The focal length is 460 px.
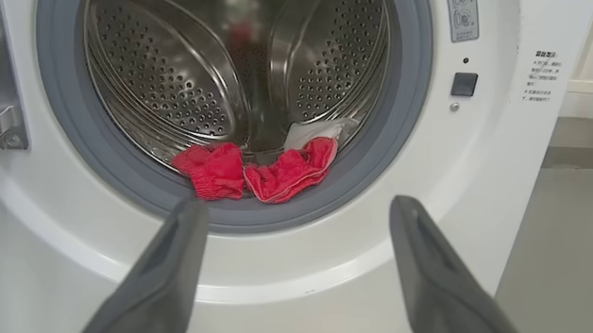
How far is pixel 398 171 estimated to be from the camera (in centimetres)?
45.5

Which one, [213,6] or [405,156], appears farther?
[213,6]

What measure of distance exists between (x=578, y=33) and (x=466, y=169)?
0.508 feet

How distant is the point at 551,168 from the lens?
48.96 inches

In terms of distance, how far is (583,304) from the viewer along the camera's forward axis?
2.686 feet

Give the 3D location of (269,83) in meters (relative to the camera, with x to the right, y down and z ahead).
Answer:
(-0.043, -0.138, 0.756)

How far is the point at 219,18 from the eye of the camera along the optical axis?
704mm

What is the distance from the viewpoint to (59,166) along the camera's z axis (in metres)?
0.415

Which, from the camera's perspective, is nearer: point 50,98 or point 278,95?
point 50,98

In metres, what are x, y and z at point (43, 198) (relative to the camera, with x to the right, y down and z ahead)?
(-0.234, 0.030, 0.427)

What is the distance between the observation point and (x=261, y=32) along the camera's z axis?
71.8 centimetres

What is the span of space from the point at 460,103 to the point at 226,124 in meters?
0.442

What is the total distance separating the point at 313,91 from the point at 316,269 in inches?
13.90

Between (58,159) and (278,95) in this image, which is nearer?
(58,159)

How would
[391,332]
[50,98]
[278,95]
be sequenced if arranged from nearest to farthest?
1. [50,98]
2. [391,332]
3. [278,95]

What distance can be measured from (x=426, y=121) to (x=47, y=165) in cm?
35.0

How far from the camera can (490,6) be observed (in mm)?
383

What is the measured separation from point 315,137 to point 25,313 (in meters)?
0.352

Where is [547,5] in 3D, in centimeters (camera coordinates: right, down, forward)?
(20.9, -13.4, 37.0)

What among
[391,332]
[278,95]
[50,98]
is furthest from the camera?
[278,95]

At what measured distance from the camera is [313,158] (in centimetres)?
50.2

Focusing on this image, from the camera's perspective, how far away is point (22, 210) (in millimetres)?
419

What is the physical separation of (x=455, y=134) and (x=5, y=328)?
1.614 ft
